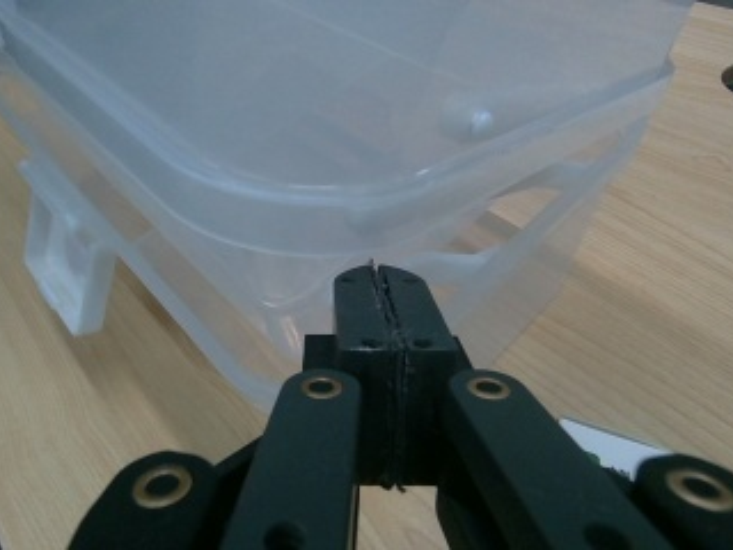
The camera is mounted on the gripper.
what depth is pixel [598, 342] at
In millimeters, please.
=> About 246 mm from the camera.
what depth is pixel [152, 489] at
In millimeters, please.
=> About 55 mm from the camera.
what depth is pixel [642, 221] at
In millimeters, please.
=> About 291 mm from the camera.
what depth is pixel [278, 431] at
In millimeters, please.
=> About 63 mm from the camera.
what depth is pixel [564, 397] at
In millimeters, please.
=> About 231 mm from the camera.
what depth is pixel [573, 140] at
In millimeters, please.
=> About 167 mm from the camera.
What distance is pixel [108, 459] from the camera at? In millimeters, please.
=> Close to 226 mm.
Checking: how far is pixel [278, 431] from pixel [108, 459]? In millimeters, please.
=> Looks like 208 mm.
